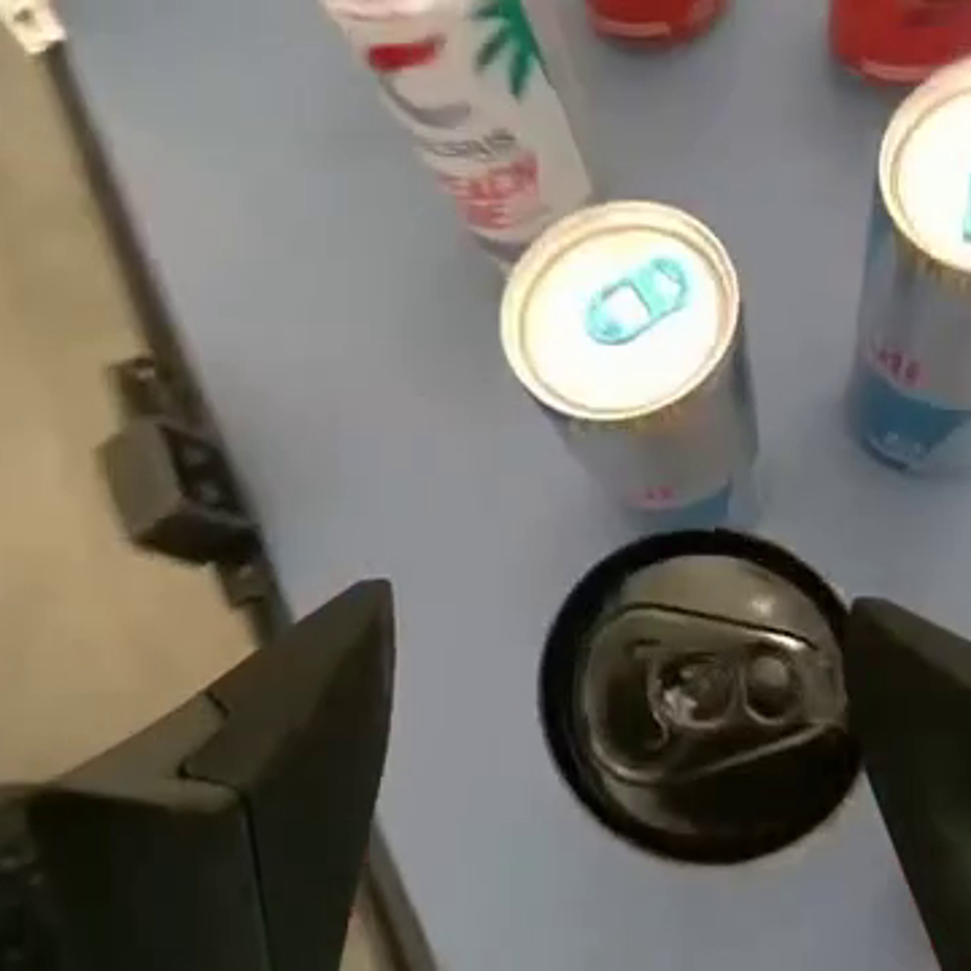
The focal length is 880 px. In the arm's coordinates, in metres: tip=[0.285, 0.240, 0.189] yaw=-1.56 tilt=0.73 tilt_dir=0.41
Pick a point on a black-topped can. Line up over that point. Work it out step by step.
Black-topped can: at (705, 694)
Going straight down, the gripper lands at: (685, 667)
Error right in the picture ≈ 0.003 m
Error up in the picture ≈ -0.005 m
Picture right, in the arm's axes = (cos(yaw), sin(yaw)) = (cos(-1.56), sin(-1.56)) = (0.011, -1.000)
Picture up, in the arm's axes = (-sin(yaw), cos(yaw)) = (1.000, 0.011)
Move = error right * picture right + error up * picture up = 0.003 * (0.011, -1.000) + (-0.005) * (1.000, 0.011) = (-0.005, -0.003) m
Goal = tip + move = (0.285, 0.240) + (-0.005, -0.003) = (0.280, 0.237) m
Distance to move = sqrt((-0.005)^2 + (-0.003)^2) = 0.006 m
Lined up before the move (within 0.02 m)? 0.006 < 0.02, so yes
